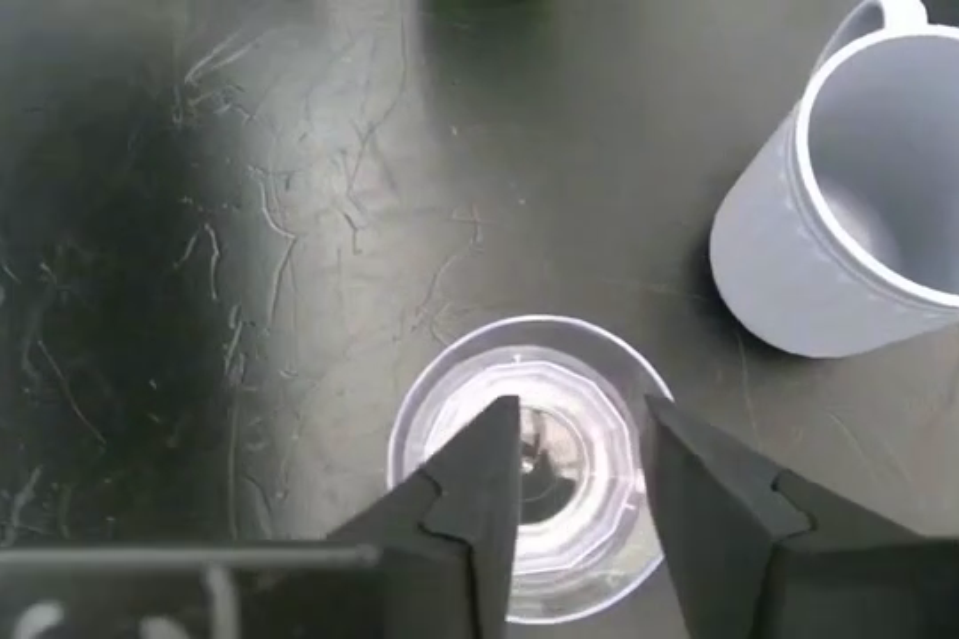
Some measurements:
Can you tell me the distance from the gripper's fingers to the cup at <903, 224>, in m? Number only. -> 0.185
